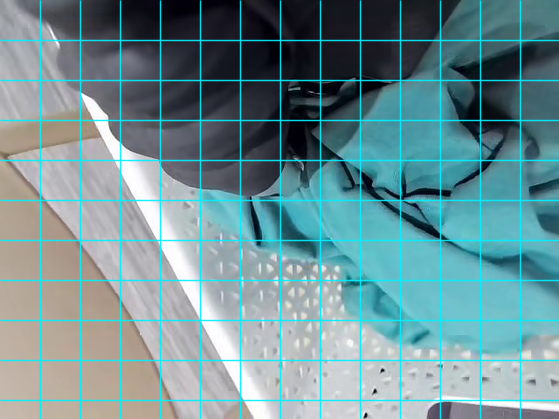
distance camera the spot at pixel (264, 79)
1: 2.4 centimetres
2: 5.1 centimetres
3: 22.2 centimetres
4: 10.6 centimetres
2

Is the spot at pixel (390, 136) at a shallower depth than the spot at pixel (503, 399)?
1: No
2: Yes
2

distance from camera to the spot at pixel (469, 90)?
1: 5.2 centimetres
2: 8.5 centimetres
2

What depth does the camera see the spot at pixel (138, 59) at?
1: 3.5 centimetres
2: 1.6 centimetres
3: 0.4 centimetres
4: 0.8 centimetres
1

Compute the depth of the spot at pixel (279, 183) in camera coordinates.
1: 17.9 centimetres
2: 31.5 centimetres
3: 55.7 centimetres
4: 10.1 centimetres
4

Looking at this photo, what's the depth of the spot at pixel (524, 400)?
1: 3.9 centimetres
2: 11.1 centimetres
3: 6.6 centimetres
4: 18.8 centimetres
2

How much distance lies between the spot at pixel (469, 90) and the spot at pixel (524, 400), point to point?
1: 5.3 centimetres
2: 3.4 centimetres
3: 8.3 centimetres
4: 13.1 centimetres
4

